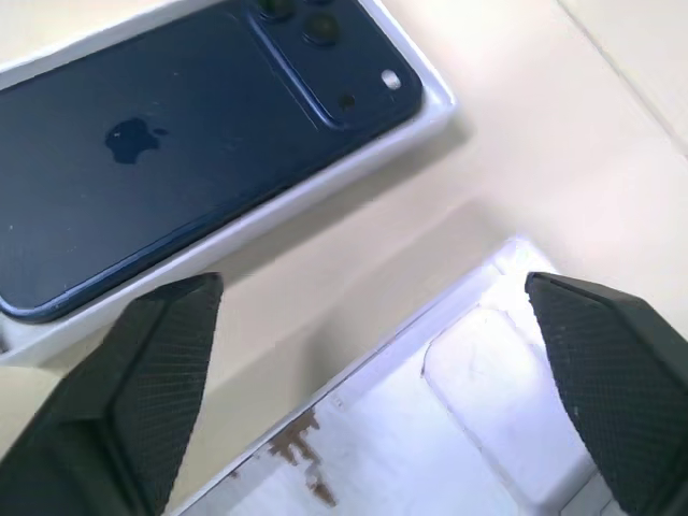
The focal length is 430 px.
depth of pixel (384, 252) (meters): 0.163
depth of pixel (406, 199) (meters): 0.172
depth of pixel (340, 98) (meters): 0.155
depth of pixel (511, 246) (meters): 0.164
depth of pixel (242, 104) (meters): 0.148
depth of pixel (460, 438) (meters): 0.133
